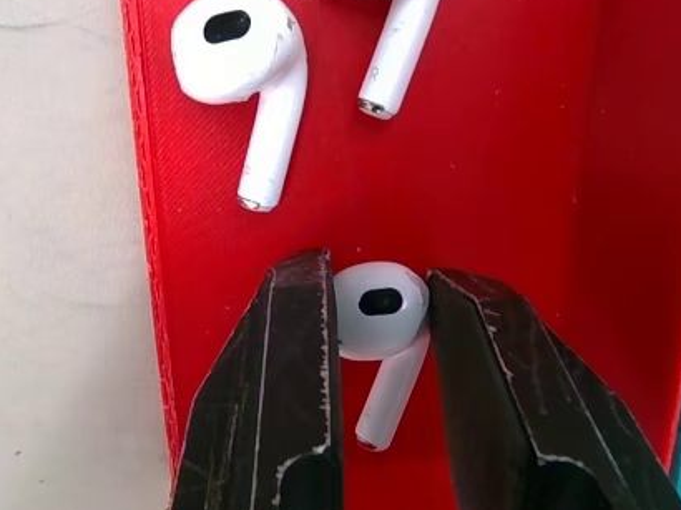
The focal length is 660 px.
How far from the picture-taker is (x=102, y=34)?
0.098m

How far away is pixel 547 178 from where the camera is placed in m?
0.115

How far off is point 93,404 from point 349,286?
5.6cm

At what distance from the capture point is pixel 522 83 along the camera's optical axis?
4.28 inches

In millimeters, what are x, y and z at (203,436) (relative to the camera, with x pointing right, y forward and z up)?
(-13, 63, -17)

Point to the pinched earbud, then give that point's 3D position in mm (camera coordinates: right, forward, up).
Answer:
(376,313), at (5, 98, -8)

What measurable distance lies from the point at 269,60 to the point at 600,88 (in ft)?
0.184

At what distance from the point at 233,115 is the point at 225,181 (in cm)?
1.1

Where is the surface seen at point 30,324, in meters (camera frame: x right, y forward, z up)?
(-0.053, 0.113, -0.012)

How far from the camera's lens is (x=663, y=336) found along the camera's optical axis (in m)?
0.096

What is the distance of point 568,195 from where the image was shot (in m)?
0.117

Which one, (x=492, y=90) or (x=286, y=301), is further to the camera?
(x=492, y=90)

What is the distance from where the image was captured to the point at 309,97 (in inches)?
4.14

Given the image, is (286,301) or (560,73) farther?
(560,73)

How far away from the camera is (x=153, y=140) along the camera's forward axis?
107 millimetres

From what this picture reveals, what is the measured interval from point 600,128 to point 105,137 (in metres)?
0.081

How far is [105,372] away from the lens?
118mm

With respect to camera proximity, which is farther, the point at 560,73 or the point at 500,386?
the point at 560,73
